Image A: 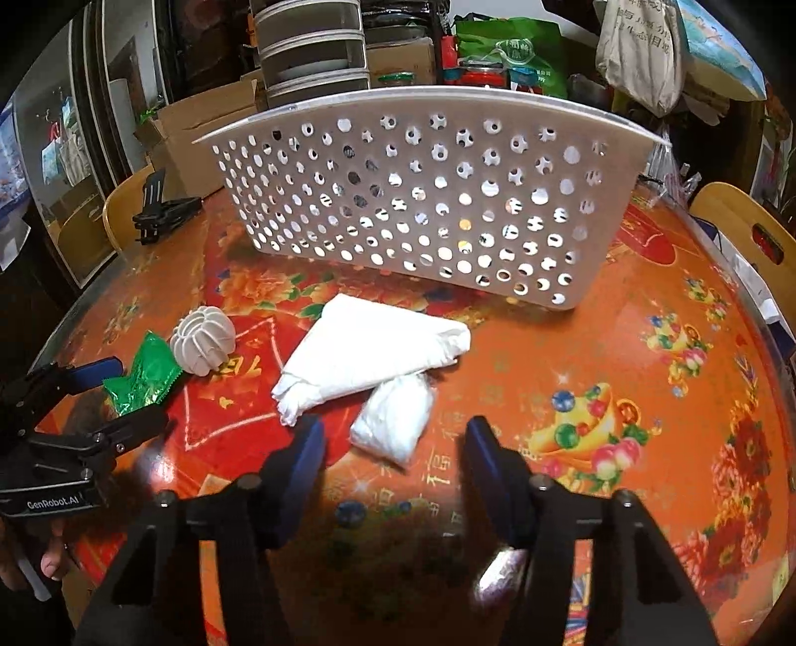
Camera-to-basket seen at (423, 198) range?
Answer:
14.0 cm.
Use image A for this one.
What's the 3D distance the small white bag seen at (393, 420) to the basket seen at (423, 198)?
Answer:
10.5 cm.
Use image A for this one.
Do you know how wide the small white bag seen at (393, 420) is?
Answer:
2.6 cm.
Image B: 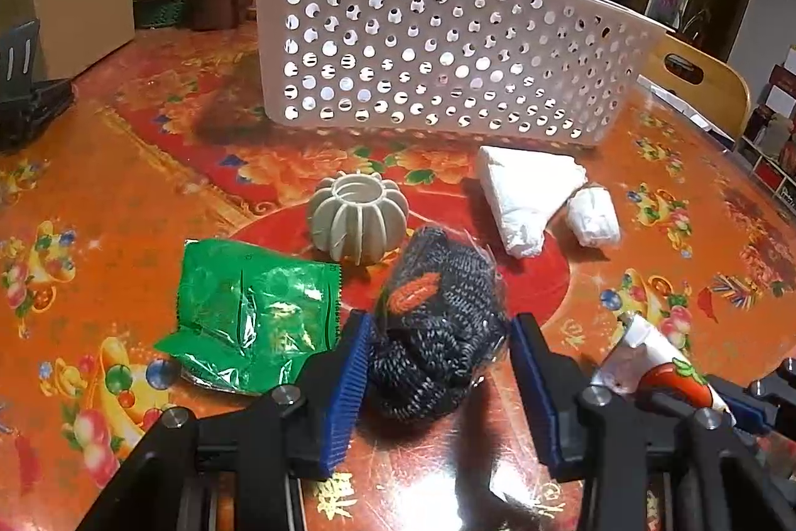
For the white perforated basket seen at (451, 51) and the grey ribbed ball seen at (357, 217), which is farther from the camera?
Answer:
The white perforated basket.
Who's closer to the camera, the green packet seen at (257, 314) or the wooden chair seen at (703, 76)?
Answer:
The green packet.
